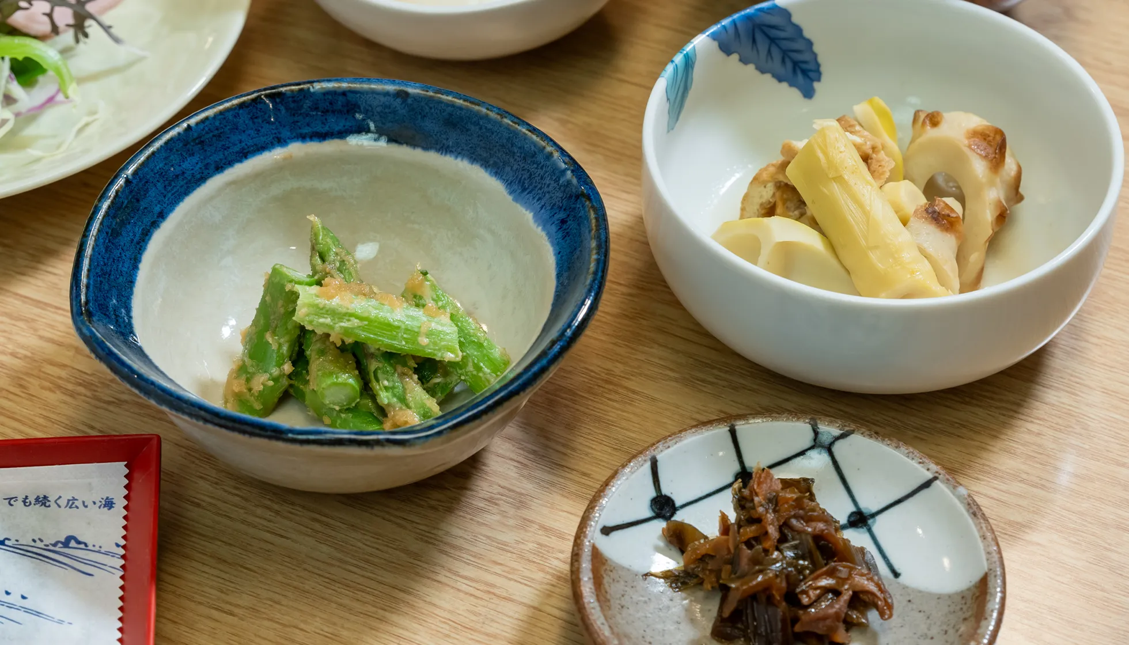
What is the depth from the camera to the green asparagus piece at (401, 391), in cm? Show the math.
Edge pixels: (358, 342), (392, 428)
Real span across the line of sight ~ 2.3 cm
Span in pixels = sqrt((392 - 358)**2 + (428 - 342)**2) = 92 px
Focal length ~ 2510 px
Depth = focal length * real span / span in pixels = 2510 * 2.3 / 92 = 62.8 cm
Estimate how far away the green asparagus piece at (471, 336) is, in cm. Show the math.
Edge pixels: (405, 285), (497, 379)
Real span across the line of sight ~ 3.4 cm
Span in pixels = sqrt((497 - 405)**2 + (379 - 285)**2) = 132 px
Depth = focal length * real span / span in pixels = 2510 * 3.4 / 132 = 64.7 cm
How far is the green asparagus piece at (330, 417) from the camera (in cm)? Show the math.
Edge pixels: (290, 376), (381, 429)
Real span across the line of sight ~ 2.7 cm
Span in pixels = sqrt((381 - 290)**2 + (429 - 376)**2) = 105 px
Depth = focal length * real span / span in pixels = 2510 * 2.7 / 105 = 64.5 cm
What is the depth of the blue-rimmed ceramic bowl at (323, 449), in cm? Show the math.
Edge pixels: (70, 284), (604, 284)
Real span across the line of sight ~ 14.1 cm
Span in pixels = 604 - 70 = 534 px
Depth = focal length * real span / span in pixels = 2510 * 14.1 / 534 = 66.3 cm
